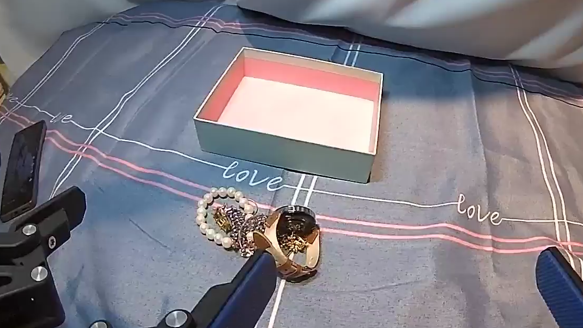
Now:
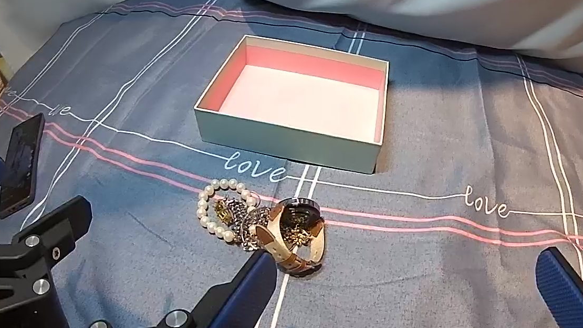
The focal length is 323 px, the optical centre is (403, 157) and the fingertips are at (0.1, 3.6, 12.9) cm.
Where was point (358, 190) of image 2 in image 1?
[353, 198]
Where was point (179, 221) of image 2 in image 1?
[179, 227]
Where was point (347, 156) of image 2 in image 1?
[343, 165]
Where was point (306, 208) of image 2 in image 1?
[302, 216]
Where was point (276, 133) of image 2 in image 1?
[273, 143]
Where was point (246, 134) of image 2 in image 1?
[244, 144]
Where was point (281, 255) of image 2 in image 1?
[278, 261]
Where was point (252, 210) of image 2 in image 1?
[249, 218]
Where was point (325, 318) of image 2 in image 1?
[321, 322]
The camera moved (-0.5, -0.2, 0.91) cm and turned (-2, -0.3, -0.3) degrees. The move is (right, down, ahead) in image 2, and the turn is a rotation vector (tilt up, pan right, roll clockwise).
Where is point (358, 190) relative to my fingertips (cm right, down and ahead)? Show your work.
Same point in image 1: (353, 198)
Lens distortion: small
With the camera's turn undone = (353, 198) rotated by (2, 0.3, 0.3) degrees = (355, 186)
Disparity in y = 186 - 190 = -4 px, too small to triangulate
Depth by eye ≈ 32.8 cm
Right of the camera = (x - centre x) × depth / focal length = (358 - 403) × 32.8 / 323 = -4.6 cm
Down from the camera = (y - centre y) × depth / focal length = (190 - 157) × 32.8 / 323 = 3.4 cm
From the fingertips = (right, down, depth) - fingertips = (-4.6, 3.4, 32.8) - (0.1, 3.6, 12.9) = (-4.7, -0.2, 19.9) cm
Between the fingers? no
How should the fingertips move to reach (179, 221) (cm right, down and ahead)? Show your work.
Same point in image 1: (179, 227)
Lens distortion: too large to triangulate
Depth by eye ≈ 24.3 cm
Right of the camera ≈ -20.8 cm
Down from the camera ≈ 6.0 cm
From the fingertips = (right, down, depth) - fingertips = (-20.8, 6.0, 24.3) - (0.1, 3.6, 12.9) = (-20.9, 2.4, 11.4) cm
Between the fingers? no
